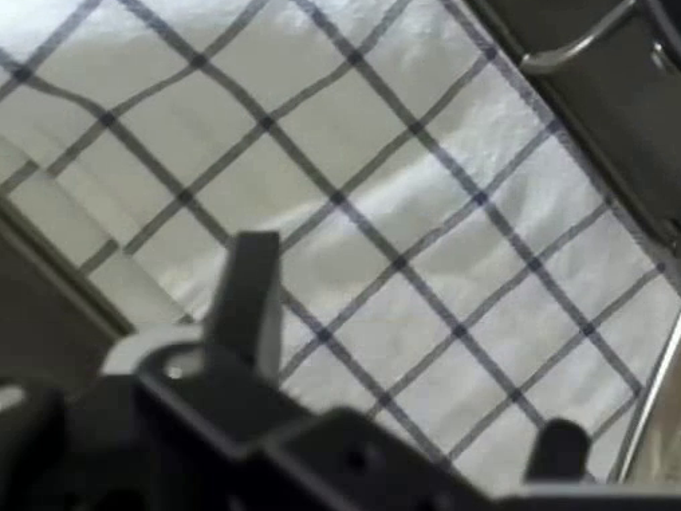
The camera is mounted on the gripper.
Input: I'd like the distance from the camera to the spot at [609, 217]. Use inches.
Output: 14.9 inches
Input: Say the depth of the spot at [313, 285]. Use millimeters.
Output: 362 millimeters
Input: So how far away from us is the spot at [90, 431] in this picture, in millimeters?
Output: 114 millimeters
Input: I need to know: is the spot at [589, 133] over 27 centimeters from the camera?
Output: Yes
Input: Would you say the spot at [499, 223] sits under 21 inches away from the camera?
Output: Yes
